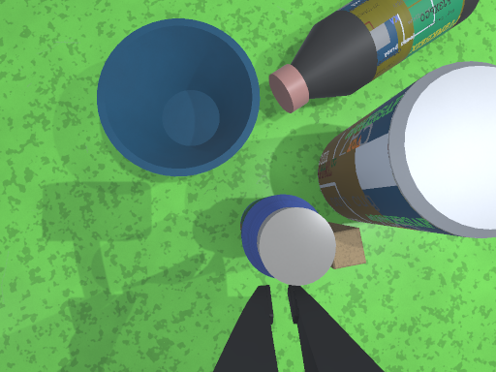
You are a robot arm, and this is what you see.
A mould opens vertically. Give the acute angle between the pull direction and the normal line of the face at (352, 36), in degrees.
1

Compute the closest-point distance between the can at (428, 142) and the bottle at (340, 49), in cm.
2.1

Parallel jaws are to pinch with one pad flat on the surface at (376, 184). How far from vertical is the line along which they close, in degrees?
90

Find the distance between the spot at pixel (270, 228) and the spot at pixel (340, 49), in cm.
12.9

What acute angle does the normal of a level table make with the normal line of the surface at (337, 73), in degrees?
44

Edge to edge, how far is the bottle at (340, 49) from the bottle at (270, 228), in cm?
6.0

